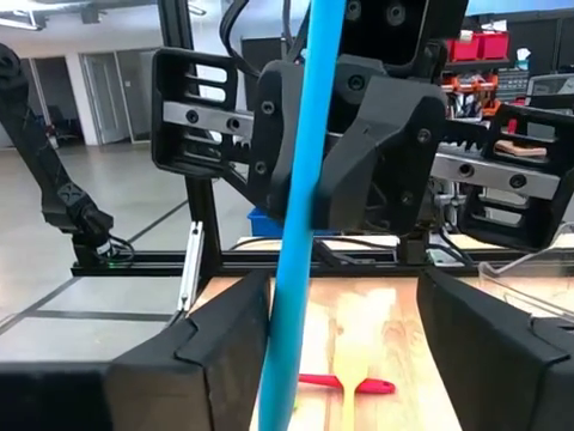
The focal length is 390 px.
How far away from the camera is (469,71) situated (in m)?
1.974

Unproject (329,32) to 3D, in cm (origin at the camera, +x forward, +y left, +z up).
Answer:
(8.5, -1.0, 4.1)

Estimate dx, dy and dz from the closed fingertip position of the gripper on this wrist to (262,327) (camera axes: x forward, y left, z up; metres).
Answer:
(-0.016, 0.022, -0.007)

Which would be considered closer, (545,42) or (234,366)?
(234,366)

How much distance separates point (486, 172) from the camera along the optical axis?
150mm

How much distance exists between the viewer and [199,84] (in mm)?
181

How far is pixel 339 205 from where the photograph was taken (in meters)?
0.100

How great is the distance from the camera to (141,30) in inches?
199.10

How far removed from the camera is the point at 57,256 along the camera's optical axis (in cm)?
297.2

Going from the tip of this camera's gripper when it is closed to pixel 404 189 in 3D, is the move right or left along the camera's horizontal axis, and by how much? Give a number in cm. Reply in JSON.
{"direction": "right", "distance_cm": 2.9}

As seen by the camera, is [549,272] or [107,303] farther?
[107,303]

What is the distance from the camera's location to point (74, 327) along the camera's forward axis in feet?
6.807

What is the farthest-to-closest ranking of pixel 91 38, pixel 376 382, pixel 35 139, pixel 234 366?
pixel 91 38 → pixel 35 139 → pixel 376 382 → pixel 234 366

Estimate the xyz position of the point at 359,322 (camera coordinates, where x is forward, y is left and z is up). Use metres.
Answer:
(0.542, -0.103, -0.152)

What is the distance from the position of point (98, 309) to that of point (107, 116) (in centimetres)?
396.1

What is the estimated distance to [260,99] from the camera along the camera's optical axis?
152 mm

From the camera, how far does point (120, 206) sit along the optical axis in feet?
12.619

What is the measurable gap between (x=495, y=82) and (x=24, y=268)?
3.257 m

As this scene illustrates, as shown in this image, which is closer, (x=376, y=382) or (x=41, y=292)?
(x=376, y=382)

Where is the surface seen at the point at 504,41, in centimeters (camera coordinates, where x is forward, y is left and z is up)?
(191.8, -111.7, 89.5)

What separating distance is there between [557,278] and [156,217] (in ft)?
11.051

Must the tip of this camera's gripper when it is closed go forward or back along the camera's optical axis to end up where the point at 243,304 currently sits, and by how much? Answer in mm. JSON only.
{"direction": "back", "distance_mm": 28}

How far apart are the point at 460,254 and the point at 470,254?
25mm

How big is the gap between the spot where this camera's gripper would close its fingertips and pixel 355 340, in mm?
430

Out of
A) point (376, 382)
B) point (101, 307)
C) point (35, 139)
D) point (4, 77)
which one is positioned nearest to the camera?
point (376, 382)

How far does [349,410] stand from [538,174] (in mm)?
335

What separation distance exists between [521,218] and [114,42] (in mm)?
5878
